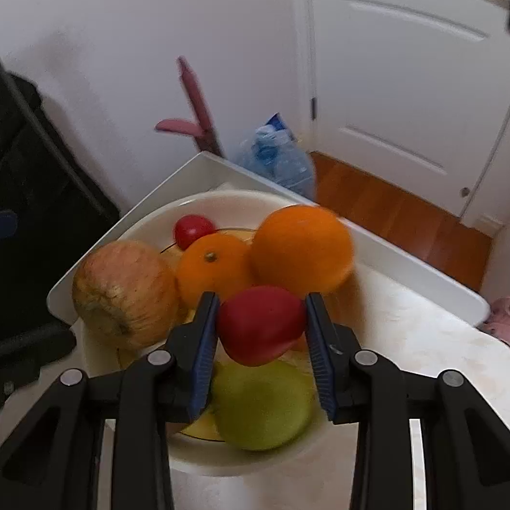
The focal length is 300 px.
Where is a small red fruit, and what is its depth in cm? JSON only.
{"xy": [262, 321], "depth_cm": 10.3}
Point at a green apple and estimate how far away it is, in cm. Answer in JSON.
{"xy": [262, 406], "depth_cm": 12.3}
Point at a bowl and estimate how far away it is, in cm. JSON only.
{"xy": [230, 208], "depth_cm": 23.0}
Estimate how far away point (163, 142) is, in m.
0.751
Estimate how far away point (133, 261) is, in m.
0.155
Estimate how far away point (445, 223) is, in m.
1.054
